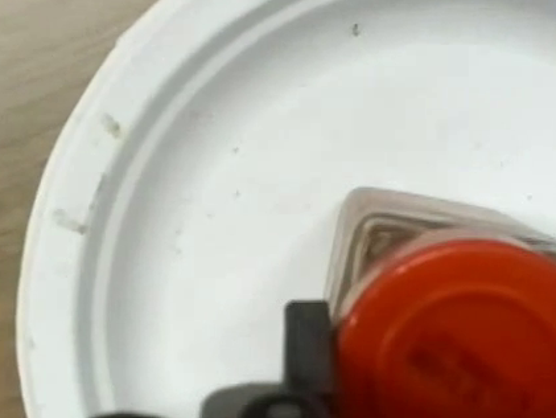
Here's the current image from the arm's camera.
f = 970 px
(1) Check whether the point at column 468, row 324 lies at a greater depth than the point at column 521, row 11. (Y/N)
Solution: N
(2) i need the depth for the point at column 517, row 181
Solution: approx. 25.4 centimeters
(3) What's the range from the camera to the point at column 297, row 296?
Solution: approx. 25.8 centimeters
